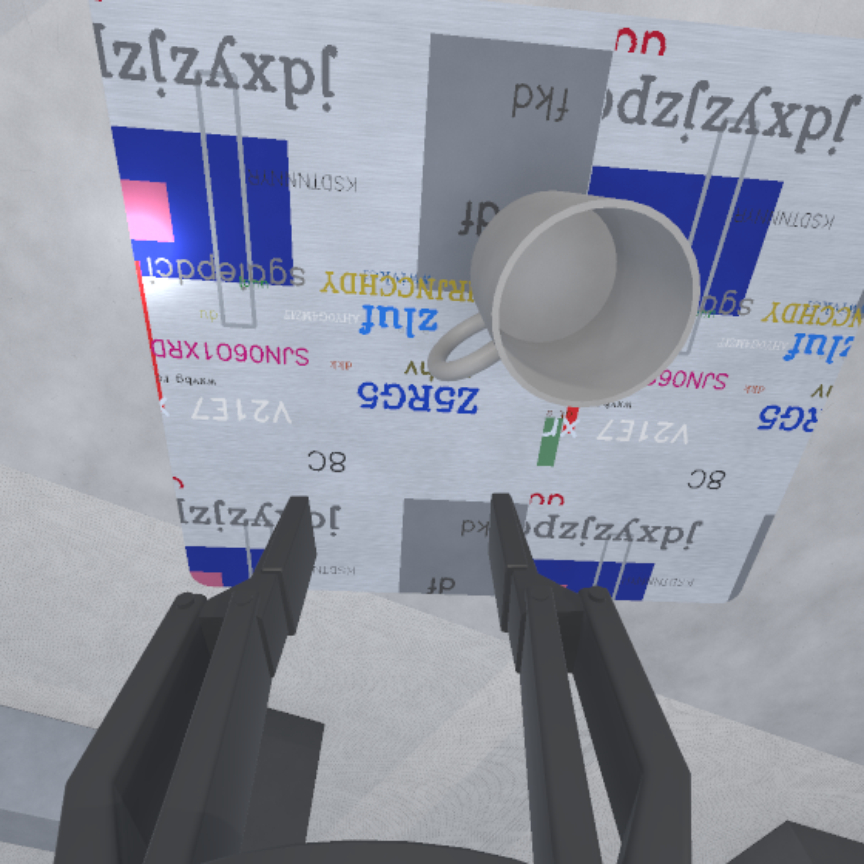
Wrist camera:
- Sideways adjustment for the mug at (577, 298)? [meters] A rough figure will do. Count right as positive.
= 0.10
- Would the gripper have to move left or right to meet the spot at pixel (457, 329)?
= right
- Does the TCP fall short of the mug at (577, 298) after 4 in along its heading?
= yep
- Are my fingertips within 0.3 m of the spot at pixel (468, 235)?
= yep
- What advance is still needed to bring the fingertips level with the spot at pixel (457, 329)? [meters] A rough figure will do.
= 0.14
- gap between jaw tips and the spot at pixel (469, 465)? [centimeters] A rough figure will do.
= 19
